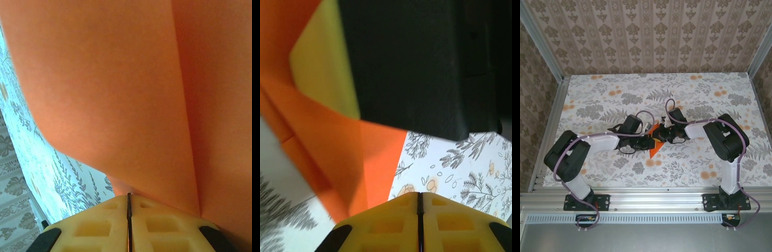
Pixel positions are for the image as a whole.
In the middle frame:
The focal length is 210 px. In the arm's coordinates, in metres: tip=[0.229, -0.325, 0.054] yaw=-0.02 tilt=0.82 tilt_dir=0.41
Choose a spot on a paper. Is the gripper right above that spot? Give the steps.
Paper: pixel (325, 142)
Where the gripper would land: (374, 178)
Error right in the picture ≈ -0.027 m
Error up in the picture ≈ 0.026 m
Picture right, in the arm's axes = (cos(yaw), sin(yaw)) = (cos(-0.02), sin(-0.02)) = (1.000, -0.020)
Picture up, in the arm's axes = (-sin(yaw), cos(yaw)) = (0.020, 1.000)
Move = error right · picture right + error up · picture up = -0.027 · (1.000, -0.020) + 0.026 · (0.020, 1.000) = (-0.026, 0.027) m
Goal = tip + move = (0.229, -0.325) + (-0.026, 0.027) = (0.203, -0.298) m
Distance to move = √((-0.026)² + 0.027²) = 0.037 m
Lined up (within 0.02 m)? 0.037 ≥ 0.02, so no
